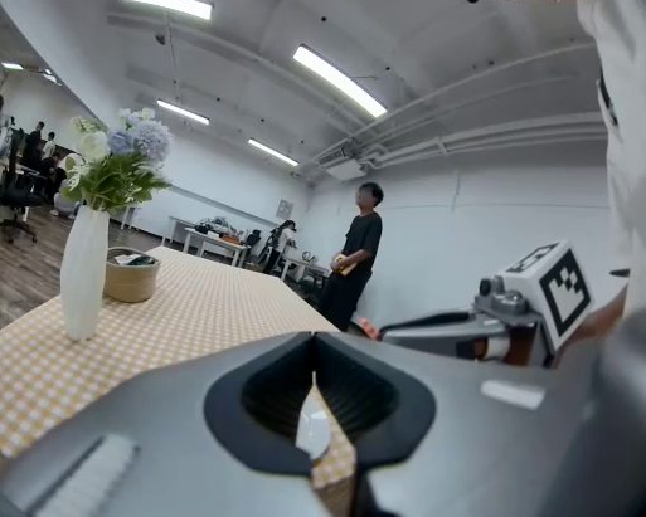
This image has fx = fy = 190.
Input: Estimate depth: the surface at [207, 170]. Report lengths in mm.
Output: 4163mm
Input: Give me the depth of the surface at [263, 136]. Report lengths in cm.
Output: 374.0cm
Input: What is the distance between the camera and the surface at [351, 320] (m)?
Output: 3.178m
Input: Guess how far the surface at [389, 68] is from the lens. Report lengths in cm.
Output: 171.7cm
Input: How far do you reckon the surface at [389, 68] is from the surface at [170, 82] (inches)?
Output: 166.4in
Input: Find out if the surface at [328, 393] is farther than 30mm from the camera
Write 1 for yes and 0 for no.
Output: 1
